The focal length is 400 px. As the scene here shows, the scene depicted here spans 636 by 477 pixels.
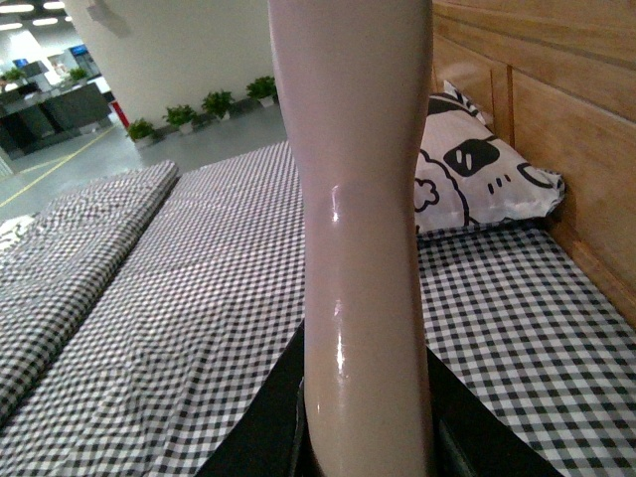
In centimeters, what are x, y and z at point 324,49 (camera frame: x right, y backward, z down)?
(0.2, -8.9, -4.4)

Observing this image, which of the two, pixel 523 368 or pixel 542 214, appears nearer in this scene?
pixel 523 368

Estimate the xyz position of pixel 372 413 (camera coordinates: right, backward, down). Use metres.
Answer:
(0.009, -0.067, 0.029)

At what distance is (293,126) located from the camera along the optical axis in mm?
94

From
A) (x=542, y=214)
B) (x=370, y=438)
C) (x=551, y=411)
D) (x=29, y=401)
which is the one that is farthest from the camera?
(x=29, y=401)

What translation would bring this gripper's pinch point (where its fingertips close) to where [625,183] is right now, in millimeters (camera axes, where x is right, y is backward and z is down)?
(359, -367, -94)

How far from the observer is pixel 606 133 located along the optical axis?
0.48 m

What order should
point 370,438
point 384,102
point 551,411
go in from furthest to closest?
point 551,411
point 384,102
point 370,438

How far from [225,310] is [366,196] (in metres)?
0.76

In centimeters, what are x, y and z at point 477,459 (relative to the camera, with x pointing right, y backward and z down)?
(2.8, -7.0, 3.8)

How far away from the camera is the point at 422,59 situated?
9.1cm

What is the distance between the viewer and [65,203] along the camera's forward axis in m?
1.56

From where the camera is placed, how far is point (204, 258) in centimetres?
100.1

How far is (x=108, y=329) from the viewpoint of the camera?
2.897 feet

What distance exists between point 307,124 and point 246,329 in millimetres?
682

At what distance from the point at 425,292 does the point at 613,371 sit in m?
0.27

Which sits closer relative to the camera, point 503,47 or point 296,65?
point 296,65

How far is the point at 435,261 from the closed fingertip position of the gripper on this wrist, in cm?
64.1

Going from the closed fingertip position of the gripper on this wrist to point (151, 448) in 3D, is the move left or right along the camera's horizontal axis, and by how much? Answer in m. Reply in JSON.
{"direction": "left", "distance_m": 0.255}

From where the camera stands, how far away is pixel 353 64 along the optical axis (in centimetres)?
8.8

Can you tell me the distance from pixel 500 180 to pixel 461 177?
2.41 inches

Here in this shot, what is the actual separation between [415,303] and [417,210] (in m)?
0.64

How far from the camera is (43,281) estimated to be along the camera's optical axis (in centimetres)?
104.8

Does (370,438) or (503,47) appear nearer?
(370,438)

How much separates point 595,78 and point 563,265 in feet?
0.91

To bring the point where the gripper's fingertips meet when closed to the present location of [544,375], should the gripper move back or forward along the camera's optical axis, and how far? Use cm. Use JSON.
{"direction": "forward", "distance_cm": 38.4}

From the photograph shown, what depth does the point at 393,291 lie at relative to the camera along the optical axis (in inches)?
2.92
